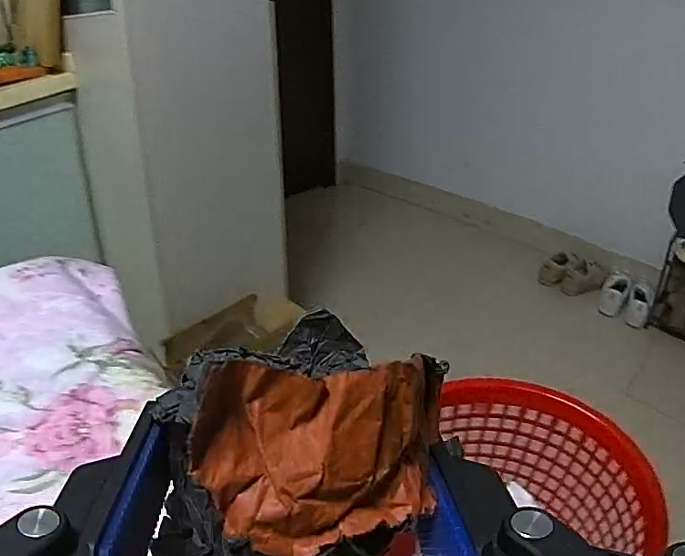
What's the range from the camera to the spot at pixel (77, 266), in centimeters? Answer in a sentence.
I'd estimate 54.2cm.

Which sits in front relative to the camera, the spot at pixel (57, 106) or the spot at pixel (562, 543)? Tell me briefly.
Closer: the spot at pixel (562, 543)

For this image, is the spot at pixel (524, 312) less than 200cm away from the camera?
Yes.

What is the depth separation between the spot at pixel (226, 47) and the spot at pixel (480, 218), the farther of the two, in centimeters? Answer in a sentence.
That's about 122.0cm.

The spot at pixel (562, 543) is how far from the spot at pixel (226, 47), in centimeters? Tell me briefly.
Close to 103.4cm.

What is the distance between the camera and the spot at pixel (355, 166), in centimeters? Tell me briefly.
Somewhere near 254.2cm.

